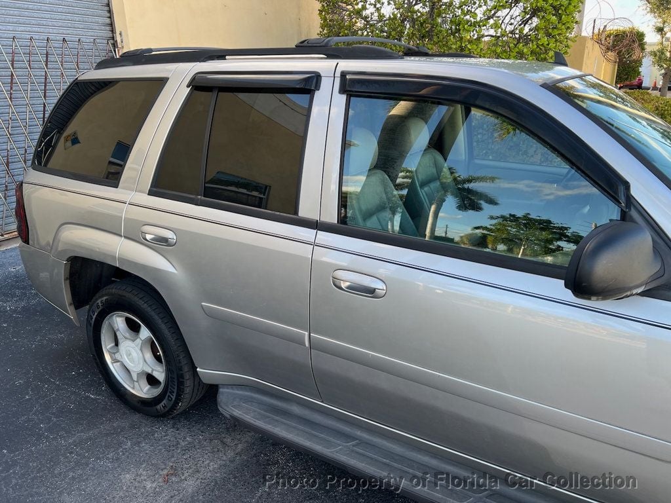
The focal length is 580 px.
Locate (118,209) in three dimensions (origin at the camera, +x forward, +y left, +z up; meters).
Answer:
(2.83, 1.06, 0.20)

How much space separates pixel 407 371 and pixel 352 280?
0.38m

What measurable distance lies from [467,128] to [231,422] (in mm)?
1968

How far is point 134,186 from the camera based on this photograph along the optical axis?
2.81 meters

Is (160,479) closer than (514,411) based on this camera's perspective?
No

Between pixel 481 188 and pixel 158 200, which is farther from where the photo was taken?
pixel 158 200

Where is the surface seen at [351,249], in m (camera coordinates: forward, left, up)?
(2.16, -0.06, 0.01)

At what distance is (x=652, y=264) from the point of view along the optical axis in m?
1.61

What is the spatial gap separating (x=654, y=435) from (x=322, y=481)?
4.91 feet

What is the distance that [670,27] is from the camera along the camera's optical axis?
15.5 metres

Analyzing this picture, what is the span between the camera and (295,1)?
1047 cm

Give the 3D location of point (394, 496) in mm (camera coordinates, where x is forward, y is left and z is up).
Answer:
(2555, -263, -1086)

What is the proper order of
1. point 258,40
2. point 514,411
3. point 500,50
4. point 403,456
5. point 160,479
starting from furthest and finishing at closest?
1. point 258,40
2. point 500,50
3. point 160,479
4. point 403,456
5. point 514,411

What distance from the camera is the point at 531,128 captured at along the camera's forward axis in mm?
1906

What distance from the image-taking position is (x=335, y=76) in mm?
2283

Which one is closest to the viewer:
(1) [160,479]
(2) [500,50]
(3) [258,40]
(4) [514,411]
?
(4) [514,411]

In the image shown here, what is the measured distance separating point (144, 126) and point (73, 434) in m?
1.63

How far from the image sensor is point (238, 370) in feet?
8.90

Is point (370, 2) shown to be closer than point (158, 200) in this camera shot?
No

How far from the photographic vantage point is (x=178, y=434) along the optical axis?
3.00 meters

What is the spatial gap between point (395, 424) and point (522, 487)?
0.50 meters

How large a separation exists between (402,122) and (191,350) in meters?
1.49

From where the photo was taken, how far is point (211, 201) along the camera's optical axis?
257cm
